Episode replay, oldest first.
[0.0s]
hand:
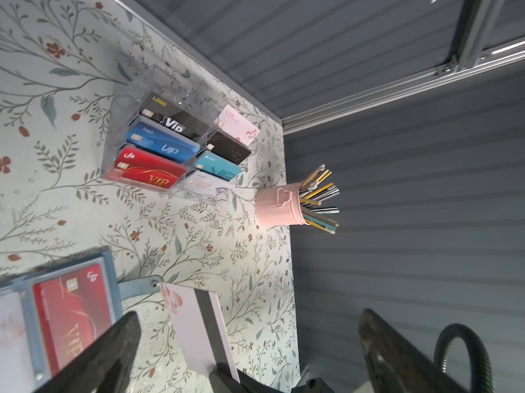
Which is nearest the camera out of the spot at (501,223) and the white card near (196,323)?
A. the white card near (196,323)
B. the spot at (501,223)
A
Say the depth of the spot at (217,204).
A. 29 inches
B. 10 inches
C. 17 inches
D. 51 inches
C
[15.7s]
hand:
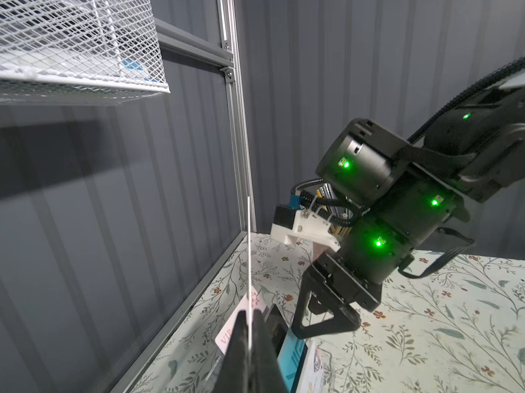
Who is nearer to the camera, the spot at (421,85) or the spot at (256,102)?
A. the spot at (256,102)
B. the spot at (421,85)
B
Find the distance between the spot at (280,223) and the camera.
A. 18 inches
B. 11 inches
B
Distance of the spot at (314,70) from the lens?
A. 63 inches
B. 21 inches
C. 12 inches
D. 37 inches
B
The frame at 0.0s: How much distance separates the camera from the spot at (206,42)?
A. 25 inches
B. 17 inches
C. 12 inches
B
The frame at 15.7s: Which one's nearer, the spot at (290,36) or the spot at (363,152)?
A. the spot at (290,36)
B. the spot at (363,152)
B
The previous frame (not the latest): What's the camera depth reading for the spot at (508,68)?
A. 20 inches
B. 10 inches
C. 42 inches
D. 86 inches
A
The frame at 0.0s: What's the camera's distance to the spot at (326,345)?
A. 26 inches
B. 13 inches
A
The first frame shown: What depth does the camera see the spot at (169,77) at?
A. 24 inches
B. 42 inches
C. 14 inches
C
